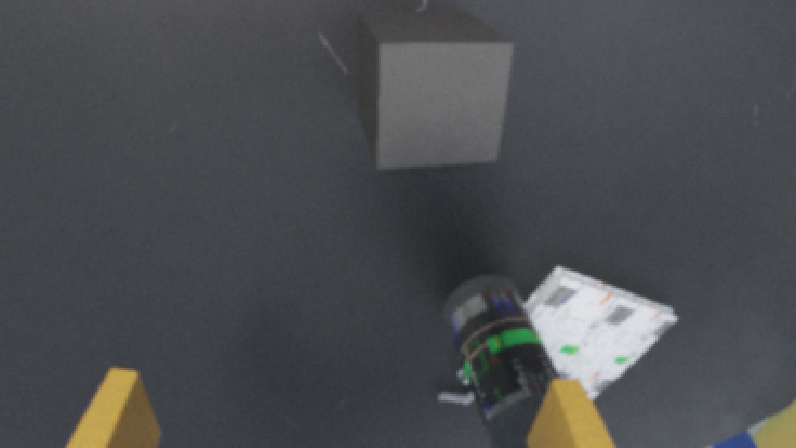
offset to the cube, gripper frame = 1 inch to the right / 2 inches up / 5 inches forward.
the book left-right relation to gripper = Right.
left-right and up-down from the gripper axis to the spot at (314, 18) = 1 inch to the left / 3 inches up.
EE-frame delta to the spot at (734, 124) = 11 inches to the right / 0 inches up / 8 inches forward.
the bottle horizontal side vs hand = Right.
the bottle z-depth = 10 inches.
